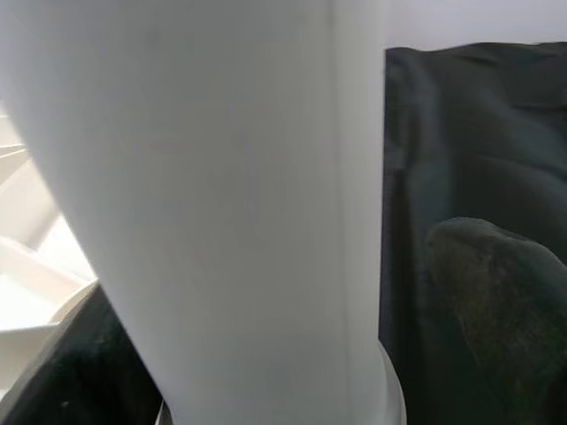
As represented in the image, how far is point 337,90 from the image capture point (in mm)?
61

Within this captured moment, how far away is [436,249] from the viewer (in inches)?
3.71

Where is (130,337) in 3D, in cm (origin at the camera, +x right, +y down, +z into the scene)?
(-2.6, 2.1, 6.6)

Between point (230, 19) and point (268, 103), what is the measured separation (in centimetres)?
1.2

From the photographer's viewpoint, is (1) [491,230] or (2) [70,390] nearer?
(2) [70,390]

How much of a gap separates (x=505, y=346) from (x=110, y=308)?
0.07 metres

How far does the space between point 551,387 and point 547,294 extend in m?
0.01

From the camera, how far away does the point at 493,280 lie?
2.77 inches

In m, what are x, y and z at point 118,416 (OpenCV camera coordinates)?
(-0.027, 0.033, 0.063)

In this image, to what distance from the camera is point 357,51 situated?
0.201 feet

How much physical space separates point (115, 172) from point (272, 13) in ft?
0.11

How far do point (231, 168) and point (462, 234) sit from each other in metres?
0.06

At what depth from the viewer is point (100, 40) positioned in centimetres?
5.2

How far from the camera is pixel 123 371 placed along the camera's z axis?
0.207 ft

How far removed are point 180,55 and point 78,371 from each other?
1.93 inches

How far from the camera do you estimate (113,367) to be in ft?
0.20

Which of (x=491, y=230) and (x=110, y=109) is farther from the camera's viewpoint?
(x=491, y=230)

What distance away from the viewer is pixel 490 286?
70 millimetres

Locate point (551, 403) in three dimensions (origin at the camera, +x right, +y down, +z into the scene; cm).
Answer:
(4.1, 2.9, 6.0)

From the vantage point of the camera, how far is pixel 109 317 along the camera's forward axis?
0.06 metres
